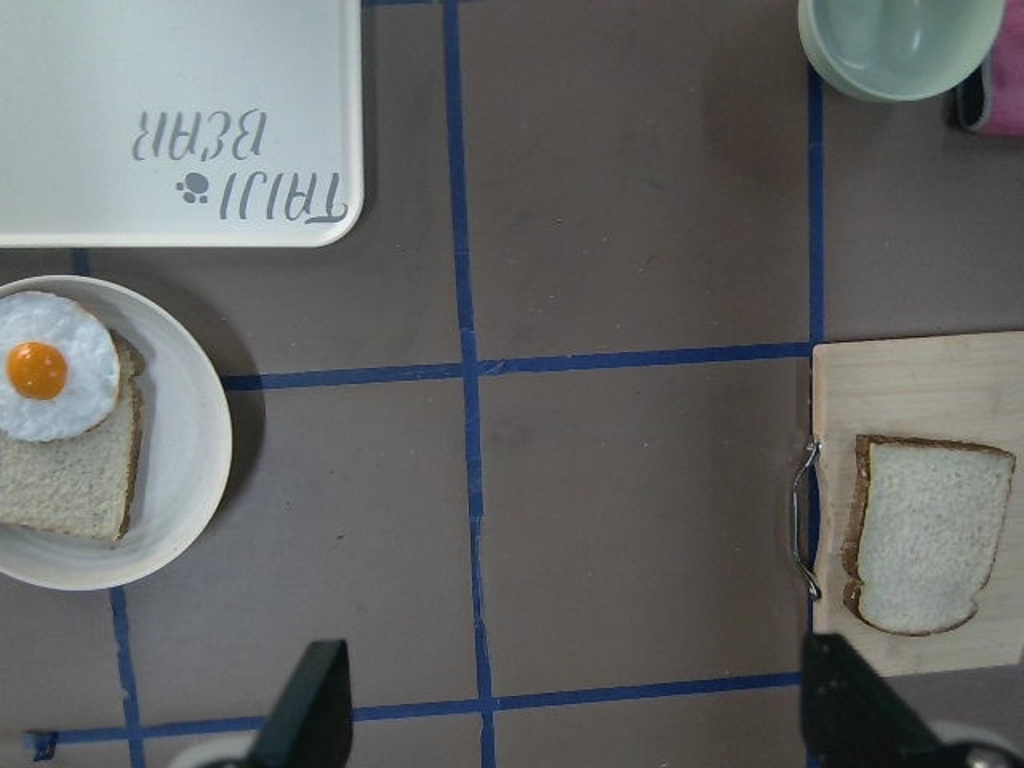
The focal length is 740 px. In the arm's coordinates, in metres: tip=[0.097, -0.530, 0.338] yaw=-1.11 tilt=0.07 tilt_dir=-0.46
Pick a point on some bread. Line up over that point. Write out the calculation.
Bread: at (933, 496)
Going straight down, the gripper lands at: (506, 436)
Gap right in the picture ≈ 0.285 m
Gap up in the picture ≈ -0.047 m
Picture right, in the arm's axes = (cos(yaw), sin(yaw)) = (cos(-1.11), sin(-1.11)) = (0.445, -0.896)
Picture up, in the arm's axes = (-sin(yaw), cos(yaw)) = (0.896, 0.445)
Move = gap right · picture right + gap up · picture up = 0.285 · (0.445, -0.896) + (-0.047) · (0.896, 0.445) = (0.085, -0.276) m
New position = tip + move = (0.097, -0.530) + (0.085, -0.276) = (0.182, -0.806) m
Length of the move = √(0.085² + (-0.276)²) = 0.289 m
Lined up already (within 0.02 m)? 0.289 ≥ 0.02, so no
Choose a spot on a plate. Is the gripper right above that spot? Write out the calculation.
Plate: at (186, 420)
Going straight down, the gripper lands at: (506, 436)
Gap right in the picture ≈ -0.209 m
Gap up in the picture ≈ 0.018 m
Picture right, in the arm's axes = (cos(yaw), sin(yaw)) = (cos(-1.11), sin(-1.11)) = (0.445, -0.896)
Picture up, in the arm's axes = (-sin(yaw), cos(yaw)) = (0.896, 0.445)
Move = gap right · picture right + gap up · picture up = -0.209 · (0.445, -0.896) + 0.018 · (0.896, 0.445) = (-0.077, 0.195) m
New position = tip + move = (0.097, -0.530) + (-0.077, 0.195) = (0.020, -0.335) m
Length of the move = √((-0.077)² + 0.195²) = 0.210 m
Lined up (within 0.02 m)? 0.210 ≥ 0.02, so no
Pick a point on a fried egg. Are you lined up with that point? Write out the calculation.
Fried egg: at (61, 367)
Going straight down, the gripper lands at: (506, 436)
Gap right in the picture ≈ -0.272 m
Gap up in the picture ≈ 0.056 m
Picture right, in the arm's axes = (cos(yaw), sin(yaw)) = (cos(-1.11), sin(-1.11)) = (0.445, -0.896)
Picture up, in the arm's axes = (-sin(yaw), cos(yaw)) = (0.896, 0.445)
Move = gap right · picture right + gap up · picture up = -0.272 · (0.445, -0.896) + 0.056 · (0.896, 0.445) = (-0.071, 0.269) m
New position = tip + move = (0.097, -0.530) + (-0.071, 0.269) = (0.026, -0.261) m
Length of the move = √((-0.071)² + 0.269²) = 0.278 m
Lined up (within 0.02 m)? 0.278 ≥ 0.02, so no
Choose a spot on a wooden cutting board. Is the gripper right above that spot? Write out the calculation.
Wooden cutting board: at (951, 388)
Going straight down, the gripper lands at: (506, 436)
Gap right in the picture ≈ 0.301 m
Gap up in the picture ≈ 0.025 m
Picture right, in the arm's axes = (cos(yaw), sin(yaw)) = (cos(-1.11), sin(-1.11)) = (0.445, -0.896)
Picture up, in the arm's axes = (-sin(yaw), cos(yaw)) = (0.896, 0.445)
Move = gap right · picture right + gap up · picture up = 0.301 · (0.445, -0.896) + 0.025 · (0.896, 0.445) = (0.156, -0.259) m
New position = tip + move = (0.097, -0.530) + (0.156, -0.259) = (0.253, -0.789) m
Length of the move = √(0.156² + (-0.259)²) = 0.302 m
Lined up (within 0.02 m)? 0.302 ≥ 0.02, so no
